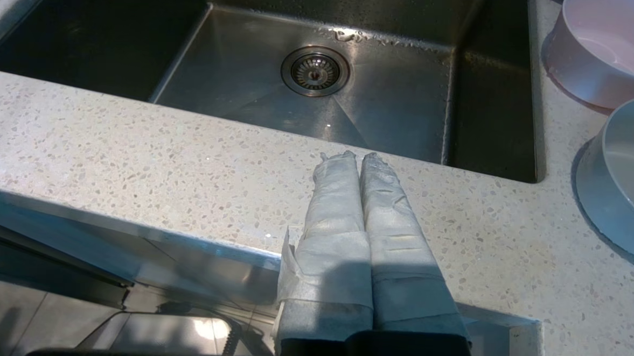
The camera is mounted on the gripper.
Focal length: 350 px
Of the surface at (539, 139) and the surface at (95, 313), the more distant from the viewpoint is the surface at (95, 313).
Along the camera's viewing axis, the grey bowl @ (628, 178) is 25.5 cm out.
The estimated depth of the surface at (591, 175) from the camera is 22.5 cm.
